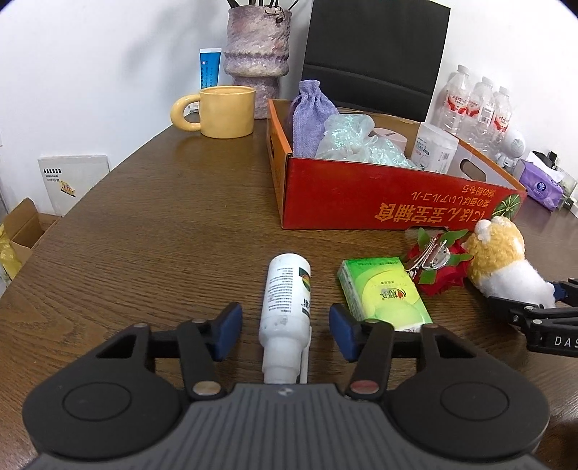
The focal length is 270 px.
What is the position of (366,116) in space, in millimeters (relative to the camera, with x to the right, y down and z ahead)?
(106, -169, 321)

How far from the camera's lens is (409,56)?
1.211ft

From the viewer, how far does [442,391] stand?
0.05 m

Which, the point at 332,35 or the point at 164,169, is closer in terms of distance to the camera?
the point at 164,169

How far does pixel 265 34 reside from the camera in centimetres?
38.3

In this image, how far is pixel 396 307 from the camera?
6.32 inches

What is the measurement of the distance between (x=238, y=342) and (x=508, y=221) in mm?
272

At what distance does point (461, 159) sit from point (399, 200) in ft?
0.87

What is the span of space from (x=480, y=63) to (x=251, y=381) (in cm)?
78.0

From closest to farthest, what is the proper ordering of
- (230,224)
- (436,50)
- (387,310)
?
(387,310) → (230,224) → (436,50)

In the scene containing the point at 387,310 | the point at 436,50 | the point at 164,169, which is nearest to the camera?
the point at 387,310

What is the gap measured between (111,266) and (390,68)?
0.52 metres

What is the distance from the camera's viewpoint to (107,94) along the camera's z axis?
0.56 metres

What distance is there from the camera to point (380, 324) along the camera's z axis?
0.10 meters

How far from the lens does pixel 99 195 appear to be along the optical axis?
0.26 metres

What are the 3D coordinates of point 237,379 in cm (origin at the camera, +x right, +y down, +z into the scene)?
(-2.8, 7.7, 13.7)

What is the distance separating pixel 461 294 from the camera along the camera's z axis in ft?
0.66

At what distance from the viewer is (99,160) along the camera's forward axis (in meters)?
0.70

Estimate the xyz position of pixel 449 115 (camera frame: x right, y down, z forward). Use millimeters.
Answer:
(383, -298, 497)

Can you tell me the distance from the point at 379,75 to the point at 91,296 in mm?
532

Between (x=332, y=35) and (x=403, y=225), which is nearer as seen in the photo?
(x=403, y=225)

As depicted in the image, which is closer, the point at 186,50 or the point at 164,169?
the point at 164,169

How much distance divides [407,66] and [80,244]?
561 mm
